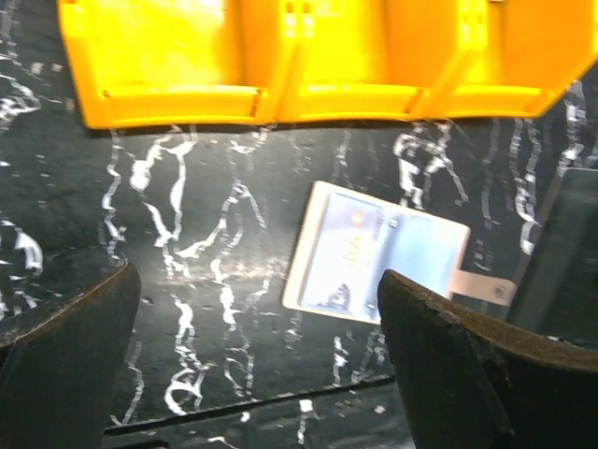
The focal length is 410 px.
Which of the spot at pixel 418,92 and the spot at pixel 46,276 is the camera farther from? spot at pixel 418,92
How do the spot at pixel 313,29 and the spot at pixel 151,325 compare, which is closer to the camera? spot at pixel 313,29
Please determine how far apart the spot at pixel 149,50 and the spot at pixel 418,92 are. I need it in centimeters. 19.0
